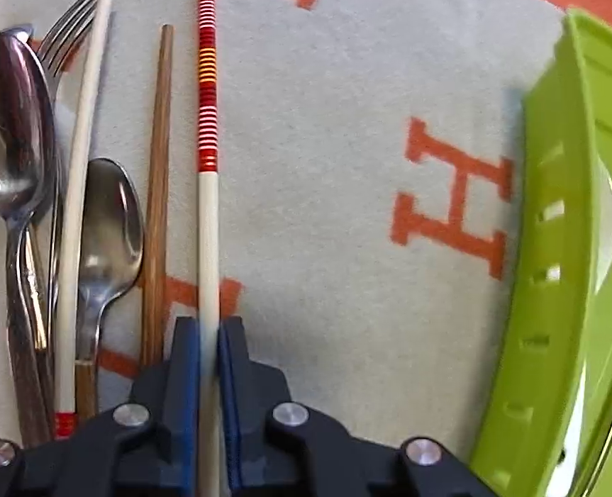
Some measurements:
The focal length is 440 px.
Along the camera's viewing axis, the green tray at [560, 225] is 11 cm out.
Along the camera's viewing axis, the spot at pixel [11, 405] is 11 cm out.
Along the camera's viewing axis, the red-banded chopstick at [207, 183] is 13 cm out.
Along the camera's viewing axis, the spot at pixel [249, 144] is 13 cm out.
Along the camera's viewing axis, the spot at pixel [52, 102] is 13 cm out.
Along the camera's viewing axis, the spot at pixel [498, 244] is 14 cm out.
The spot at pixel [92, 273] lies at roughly 12 cm from the camera.
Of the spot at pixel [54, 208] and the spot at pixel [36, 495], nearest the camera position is the spot at pixel [36, 495].
